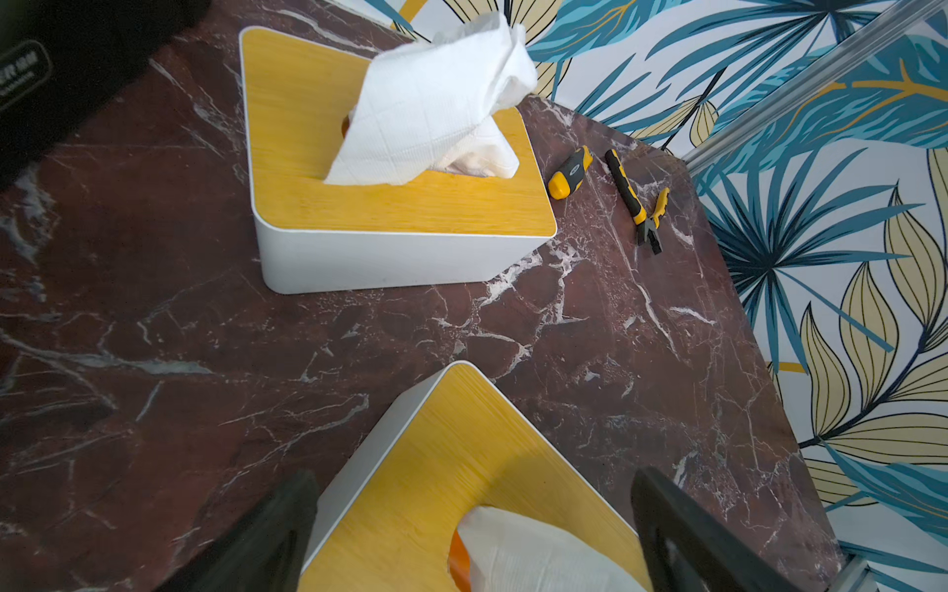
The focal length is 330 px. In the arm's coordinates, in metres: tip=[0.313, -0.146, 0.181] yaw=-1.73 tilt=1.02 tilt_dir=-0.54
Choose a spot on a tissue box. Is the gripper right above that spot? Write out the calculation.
Tissue box: at (446, 229)
Spot straight below the gripper: (390, 475)
Offset right in the picture: about 0.021 m
Offset up in the picture: about 0.134 m
Picture right, in the arm's axes = (cos(yaw), sin(yaw)) = (cos(-1.73), sin(-1.73)) = (-0.159, -0.987)
Picture up, in the arm's axes = (-sin(yaw), cos(yaw)) = (0.987, -0.159)
Move = offset right * picture right + offset up * picture up = 0.021 * (-0.159, -0.987) + 0.134 * (0.987, -0.159) = (0.129, -0.042) m
Target = tip + move = (0.313, -0.146) + (0.129, -0.042) = (0.442, -0.188) m
Distance to move = sqrt(0.129^2 + (-0.042)^2) = 0.136 m
Lined up (within 0.02 m)? 0.136 >= 0.02, so no
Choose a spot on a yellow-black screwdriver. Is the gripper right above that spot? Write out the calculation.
Yellow-black screwdriver: at (568, 177)
Spot straight below the gripper: (390, 475)
Offset right in the picture: about 0.225 m
Offset up in the picture: about 0.326 m
Picture right, in the arm's axes = (cos(yaw), sin(yaw)) = (cos(-1.73), sin(-1.73)) = (-0.159, -0.987)
Picture up, in the arm's axes = (-sin(yaw), cos(yaw)) = (0.987, -0.159)
Move = offset right * picture right + offset up * picture up = 0.225 * (-0.159, -0.987) + 0.326 * (0.987, -0.159) = (0.286, -0.274) m
Target = tip + move = (0.313, -0.146) + (0.286, -0.274) = (0.599, -0.420) m
Distance to move = sqrt(0.286^2 + (-0.274)^2) = 0.396 m
Lined up (within 0.02 m)? 0.396 >= 0.02, so no
